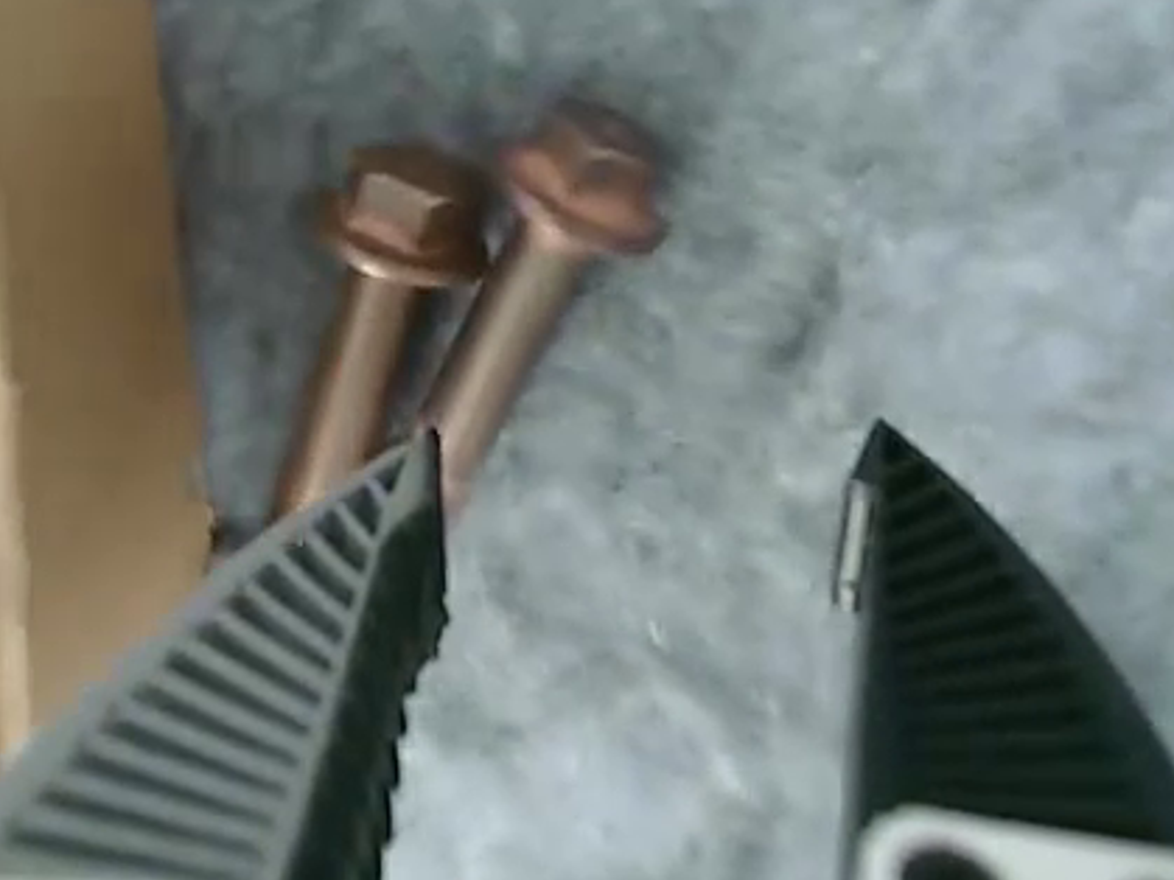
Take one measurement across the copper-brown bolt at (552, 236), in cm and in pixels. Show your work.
True size ≈ 4.4 cm
Edge pixels: (423, 408), (636, 126)
Size in the image = sqrt((636 - 423)^2 + (408 - 126)^2) = 353 px
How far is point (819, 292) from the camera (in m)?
0.15
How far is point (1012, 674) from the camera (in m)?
0.09
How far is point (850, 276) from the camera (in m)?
0.15
